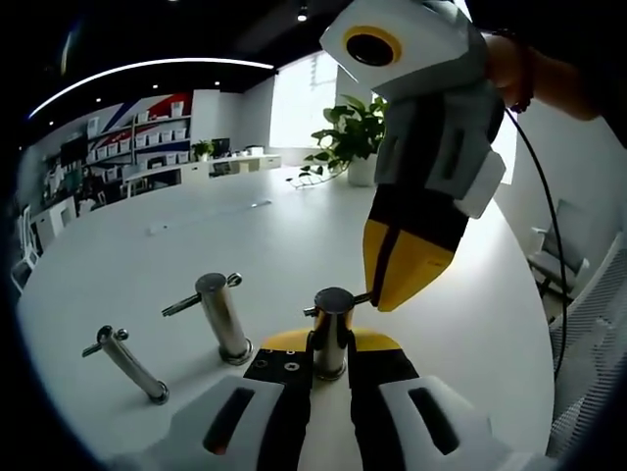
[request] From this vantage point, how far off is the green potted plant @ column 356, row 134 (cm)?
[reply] 65.6
